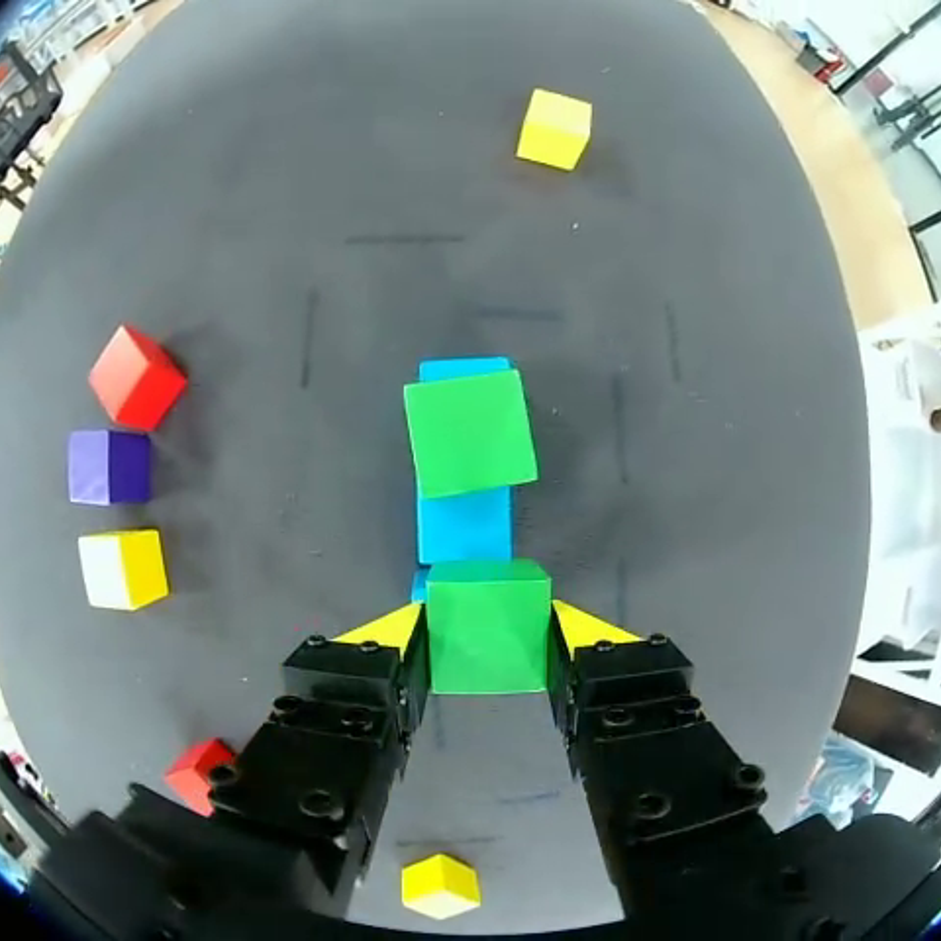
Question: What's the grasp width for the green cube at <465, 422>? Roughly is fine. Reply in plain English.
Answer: The width across the green cube at <465, 422> works out to 29 mm.

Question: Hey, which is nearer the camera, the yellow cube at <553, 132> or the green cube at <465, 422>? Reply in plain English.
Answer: Between the yellow cube at <553, 132> and the green cube at <465, 422>, the one closer to the camera is the green cube.

